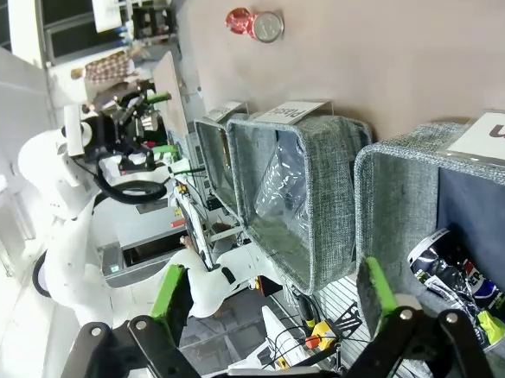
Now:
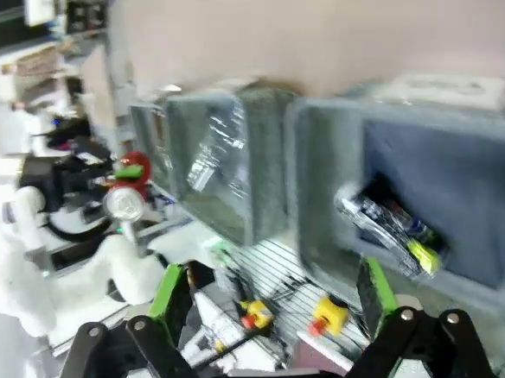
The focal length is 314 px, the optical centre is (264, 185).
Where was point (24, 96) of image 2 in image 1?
[96, 99]
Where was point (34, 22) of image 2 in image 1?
[101, 27]
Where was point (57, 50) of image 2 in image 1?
[127, 55]
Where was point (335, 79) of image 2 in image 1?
[408, 113]
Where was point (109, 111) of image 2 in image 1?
[181, 118]
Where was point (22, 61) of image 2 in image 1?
[90, 66]
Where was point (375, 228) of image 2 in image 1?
[442, 288]
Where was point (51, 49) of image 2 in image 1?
[120, 54]
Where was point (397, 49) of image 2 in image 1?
[478, 83]
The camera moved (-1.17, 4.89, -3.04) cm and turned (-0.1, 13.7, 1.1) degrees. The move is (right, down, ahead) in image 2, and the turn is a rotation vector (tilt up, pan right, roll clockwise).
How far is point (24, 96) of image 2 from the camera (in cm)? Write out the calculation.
Match in image 1: (96, 99)
Lens distortion: too large to triangulate
Estimated depth ~ 339.3 cm
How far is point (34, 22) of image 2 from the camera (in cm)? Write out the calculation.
Match in image 1: (101, 27)
Lens distortion: too large to triangulate
Estimated depth ~ 334.9 cm
